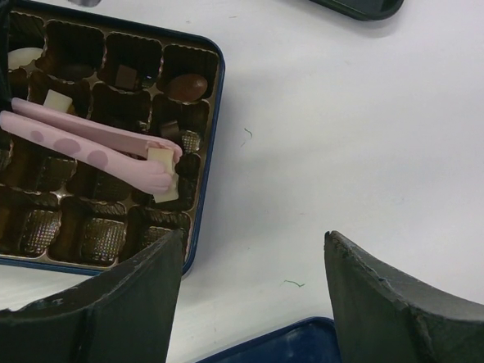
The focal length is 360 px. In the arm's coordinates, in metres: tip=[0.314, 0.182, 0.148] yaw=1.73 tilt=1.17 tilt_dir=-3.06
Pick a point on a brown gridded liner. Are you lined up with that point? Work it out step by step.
Brown gridded liner: at (20, 204)
Where the gripper would land if lowered straight down: (222, 266)
Error right in the image ≈ -0.147 m
Error up in the image ≈ 0.039 m
Image right, in the arm's axes = (cos(yaw), sin(yaw)) = (cos(1.73), sin(1.73)) = (-0.159, 0.987)
Image up, in the arm's axes = (-sin(yaw), cos(yaw)) = (-0.987, -0.159)
Move = error right × image right + error up × image up = -0.147 × (-0.159, 0.987) + 0.039 × (-0.987, -0.159) = (-0.015, -0.151) m
New position = tip + move = (0.314, 0.182) + (-0.015, -0.151) = (0.299, 0.031) m
Distance to move = √((-0.015)² + (-0.151)²) = 0.152 m
Lined up (within 0.02 m)? 0.152 ≥ 0.02, so no
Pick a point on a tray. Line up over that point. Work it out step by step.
Tray: at (285, 362)
Where the gripper would land if lowered straight down: (222, 266)
Error right in the image ≈ 0.049 m
Error up in the image ≈ -0.072 m
Image right, in the arm's axes = (cos(yaw), sin(yaw)) = (cos(1.73), sin(1.73)) = (-0.159, 0.987)
Image up, in the arm's axes = (-sin(yaw), cos(yaw)) = (-0.987, -0.159)
Move = error right × image right + error up × image up = 0.049 × (-0.159, 0.987) + (-0.072) × (-0.987, -0.159) = (0.063, 0.060) m
New position = tip + move = (0.314, 0.182) + (0.063, 0.060) = (0.377, 0.242) m
Distance to move = √(0.063² + 0.060²) = 0.087 m
Lined up to begin with (within 0.02 m)? 0.087 ≥ 0.02, so no
